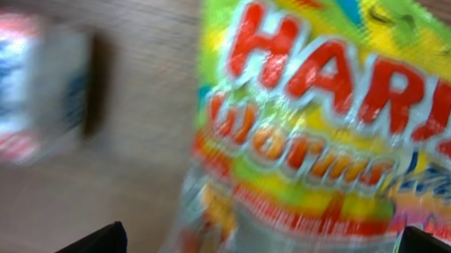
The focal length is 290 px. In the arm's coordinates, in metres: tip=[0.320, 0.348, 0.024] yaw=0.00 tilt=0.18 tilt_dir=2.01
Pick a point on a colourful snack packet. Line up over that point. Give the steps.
Colourful snack packet: at (371, 131)
Going straight down, the gripper lands at: (269, 187)
Gap right in the picture ≈ 0.033 m
Gap up in the picture ≈ 0.037 m
Picture right, in the arm's axes = (cos(yaw), sin(yaw)) = (cos(0.00), sin(0.00)) = (1.000, 0.000)
Picture up, in the arm's axes = (-sin(yaw), cos(yaw)) = (0.000, 1.000)
Move = gap right × picture right + gap up × picture up = 0.033 × (1.000, 0.000) + 0.037 × (0.000, 1.000) = (0.033, 0.037) m
Target = tip + move = (0.320, 0.348) + (0.033, 0.037) = (0.353, 0.385) m
Length of the move = √(0.033² + 0.037²) = 0.050 m
Lined up to begin with (within 0.02 m)? 0.050 ≥ 0.02, so no
